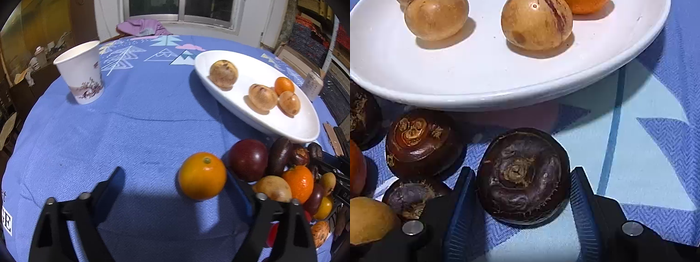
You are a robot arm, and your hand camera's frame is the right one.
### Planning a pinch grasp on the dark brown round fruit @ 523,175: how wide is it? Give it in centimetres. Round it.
In reality, the dark brown round fruit @ 523,175 is 4 cm wide.

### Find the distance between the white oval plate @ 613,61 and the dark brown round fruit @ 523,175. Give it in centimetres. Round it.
The dark brown round fruit @ 523,175 lies at a distance from the white oval plate @ 613,61 of about 6 cm.

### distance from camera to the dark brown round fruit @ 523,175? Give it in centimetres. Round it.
The camera sees the dark brown round fruit @ 523,175 at a depth of 11 cm.

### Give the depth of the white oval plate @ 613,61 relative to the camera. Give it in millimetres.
The z-distance from the camera to the white oval plate @ 613,61 is 122 mm.

